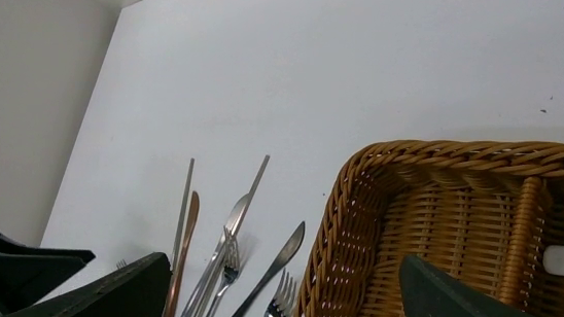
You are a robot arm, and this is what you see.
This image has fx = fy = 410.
Q: Camera view: the tray at (x=478, y=208) left or right of the gripper? Use a full sentence.
A: Compared with the jaws, the tray at (x=478, y=208) is off to the right.
Q: Before grasping the table fork at (x=279, y=311), does the gripper need to go left?
A: yep
Q: if the hand moves 2 in straight ahead, does it still fall short of the tray at (x=478, y=208)
A: yep
Q: how far ahead of the gripper tips is the table fork at (x=279, y=311) along its axis
Use a full sentence.
A: Along the gripper's pointing direction, the table fork at (x=279, y=311) lies ahead of the fingertips by 3.4 in.
